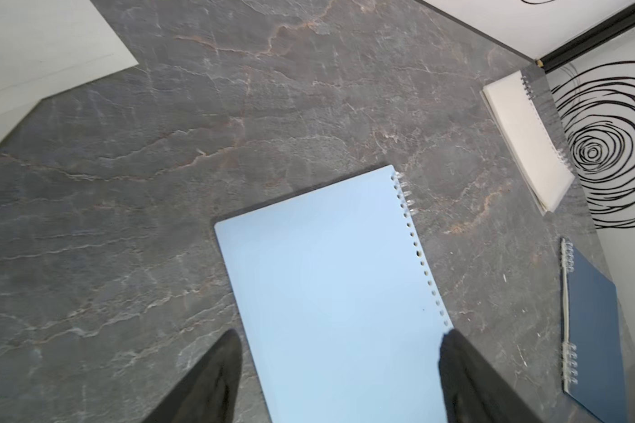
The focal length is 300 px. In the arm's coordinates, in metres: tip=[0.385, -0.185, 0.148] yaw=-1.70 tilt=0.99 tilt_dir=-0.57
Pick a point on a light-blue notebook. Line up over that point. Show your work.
Light-blue notebook: pixel (344, 317)
Going straight down, the gripper lands at: (228, 319)
Offset right in the picture ≈ 0.093 m
Offset up in the picture ≈ -0.001 m
Picture right, in the arm's axes = (cos(yaw), sin(yaw)) = (cos(-1.70), sin(-1.70)) = (-0.129, -0.992)
Picture up, in the arm's axes = (-sin(yaw), cos(yaw)) = (0.992, -0.129)
Move = offset right × picture right + offset up × picture up = 0.093 × (-0.129, -0.992) + (-0.001) × (0.992, -0.129) = (-0.013, -0.092) m
Target = tip + move = (0.385, -0.185) + (-0.013, -0.092) = (0.372, -0.277) m
Distance to move = √((-0.013)² + (-0.092)²) = 0.093 m
Already lined up (within 0.02 m)? 0.093 ≥ 0.02, so no
